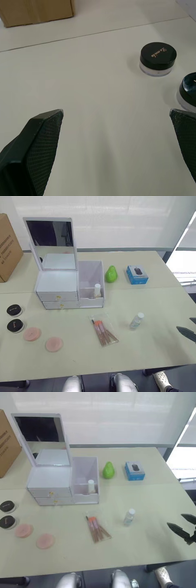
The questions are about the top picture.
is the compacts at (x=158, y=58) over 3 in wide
no

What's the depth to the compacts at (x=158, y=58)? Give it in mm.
About 229 mm from the camera.

